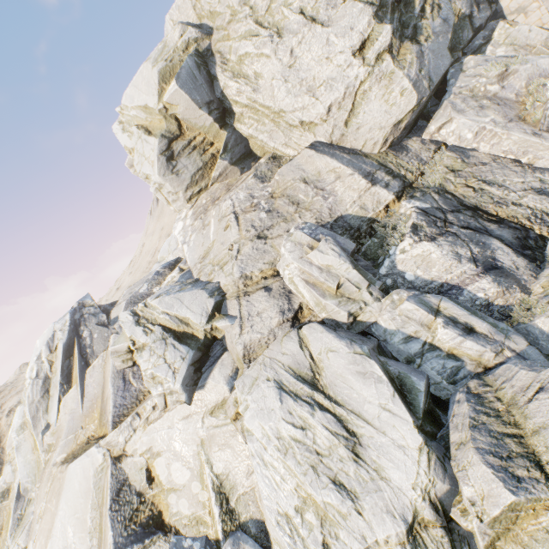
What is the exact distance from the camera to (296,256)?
9.58 meters

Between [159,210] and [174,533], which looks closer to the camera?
[174,533]

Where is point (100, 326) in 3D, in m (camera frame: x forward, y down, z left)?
(14.94, 2.82, 9.45)

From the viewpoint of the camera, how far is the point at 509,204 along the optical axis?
9.95 m

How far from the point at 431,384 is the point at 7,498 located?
20.3 meters

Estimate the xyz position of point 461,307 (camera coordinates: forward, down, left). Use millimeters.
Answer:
(7668, 923, -5212)

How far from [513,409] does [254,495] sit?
22.9 ft

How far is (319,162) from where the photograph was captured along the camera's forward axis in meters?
12.6

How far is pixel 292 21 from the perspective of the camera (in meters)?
12.4

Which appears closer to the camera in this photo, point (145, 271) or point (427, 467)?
point (427, 467)

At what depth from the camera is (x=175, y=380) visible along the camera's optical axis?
1012cm

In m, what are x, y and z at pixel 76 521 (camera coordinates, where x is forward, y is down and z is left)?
(9.62, 8.65, 6.93)

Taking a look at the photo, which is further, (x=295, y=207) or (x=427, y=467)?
(x=295, y=207)

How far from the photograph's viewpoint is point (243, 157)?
16.1 metres

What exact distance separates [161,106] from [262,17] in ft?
22.4

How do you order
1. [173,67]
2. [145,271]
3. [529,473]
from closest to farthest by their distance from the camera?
[529,473] < [173,67] < [145,271]

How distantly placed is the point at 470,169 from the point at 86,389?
19740 millimetres

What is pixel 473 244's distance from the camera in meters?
8.77

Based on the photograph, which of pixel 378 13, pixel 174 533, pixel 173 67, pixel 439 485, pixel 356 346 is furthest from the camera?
pixel 173 67

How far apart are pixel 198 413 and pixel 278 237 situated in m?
7.56

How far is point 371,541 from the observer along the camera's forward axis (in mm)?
5258

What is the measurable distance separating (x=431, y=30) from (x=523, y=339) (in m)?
13.2

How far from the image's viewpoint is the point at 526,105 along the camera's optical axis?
1062 centimetres
